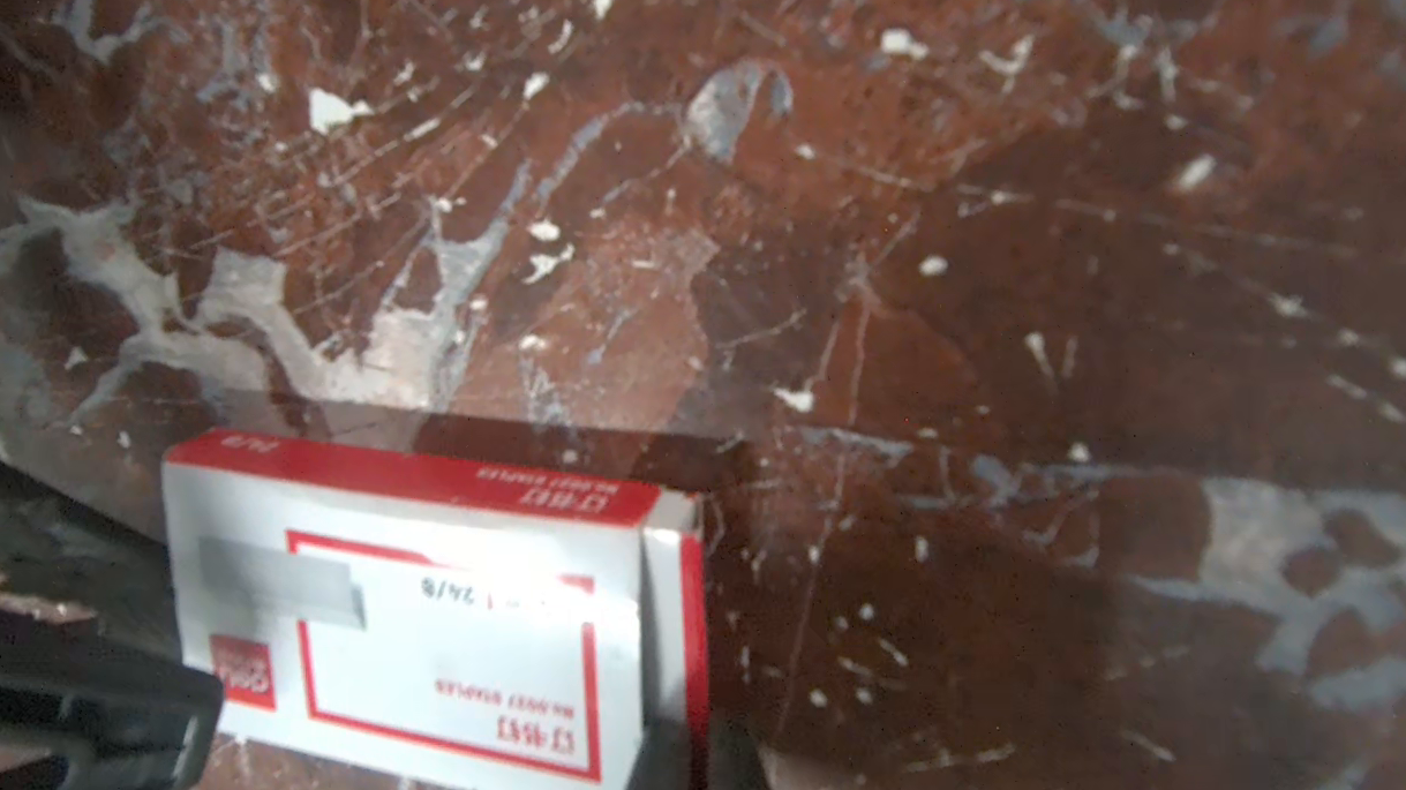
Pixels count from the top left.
Quick check: width of the box?
A) 2 cm B) 4 cm
=> B
How far away from the viewer does the box sit?
A) 16 cm B) 10 cm
=> B
